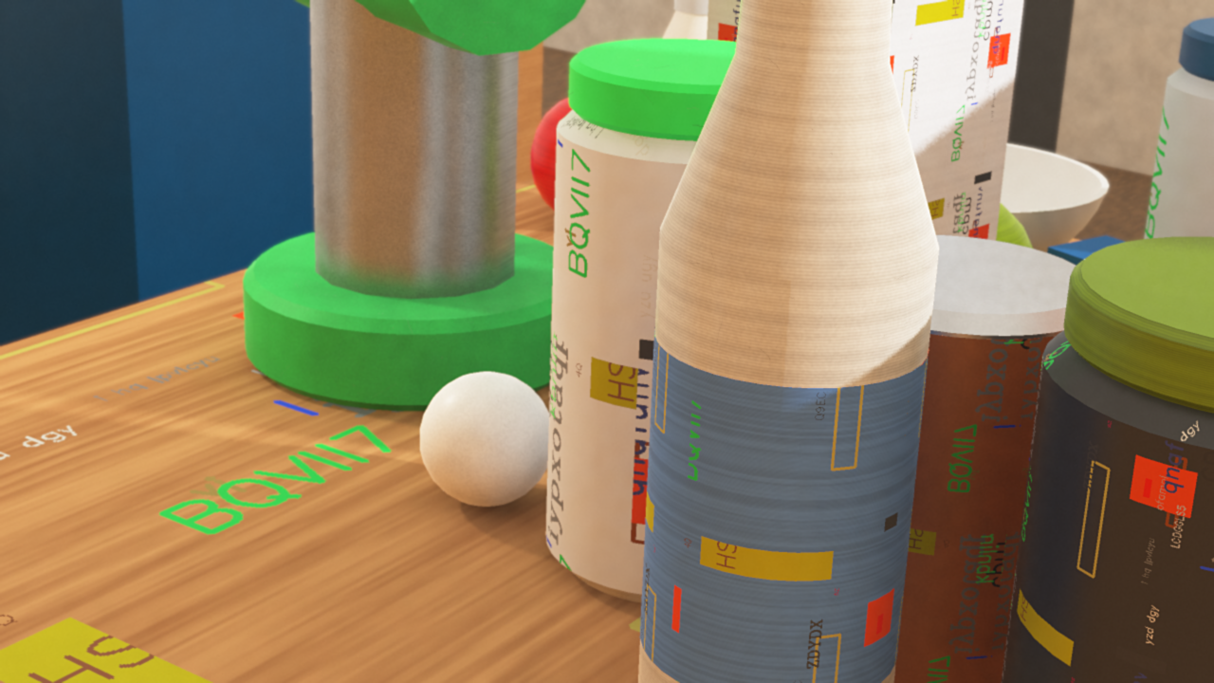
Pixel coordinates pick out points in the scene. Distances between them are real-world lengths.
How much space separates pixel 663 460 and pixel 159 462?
0.263 metres

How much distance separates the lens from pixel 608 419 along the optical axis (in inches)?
19.59

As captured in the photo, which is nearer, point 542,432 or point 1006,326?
point 1006,326

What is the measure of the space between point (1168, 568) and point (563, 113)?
54.0 centimetres

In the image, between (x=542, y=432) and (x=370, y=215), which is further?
(x=370, y=215)

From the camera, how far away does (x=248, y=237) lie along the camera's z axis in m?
2.309

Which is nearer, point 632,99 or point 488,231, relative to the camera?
point 632,99

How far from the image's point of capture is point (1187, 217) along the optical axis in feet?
2.048

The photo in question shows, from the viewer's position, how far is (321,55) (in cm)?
64.6

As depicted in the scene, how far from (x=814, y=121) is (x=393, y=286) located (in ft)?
1.060

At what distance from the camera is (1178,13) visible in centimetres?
438.8

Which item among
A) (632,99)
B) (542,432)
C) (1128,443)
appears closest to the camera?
(1128,443)

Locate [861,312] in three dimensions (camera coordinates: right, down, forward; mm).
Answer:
(52, -6, 363)

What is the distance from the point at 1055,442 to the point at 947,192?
21.1 centimetres

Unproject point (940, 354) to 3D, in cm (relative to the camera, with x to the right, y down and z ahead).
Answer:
(8.0, 0.3, 43.0)

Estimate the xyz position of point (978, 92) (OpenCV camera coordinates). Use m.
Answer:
(0.117, -0.079, 0.567)

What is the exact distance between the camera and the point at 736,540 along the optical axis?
1.250 ft

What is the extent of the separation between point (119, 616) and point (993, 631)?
238 mm

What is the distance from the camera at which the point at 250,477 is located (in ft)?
1.935

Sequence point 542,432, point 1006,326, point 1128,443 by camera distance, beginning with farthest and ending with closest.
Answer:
point 542,432 → point 1006,326 → point 1128,443

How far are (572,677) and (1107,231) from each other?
3743 mm

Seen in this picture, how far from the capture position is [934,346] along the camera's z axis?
0.430 meters

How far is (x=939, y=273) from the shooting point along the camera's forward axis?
18.03 inches
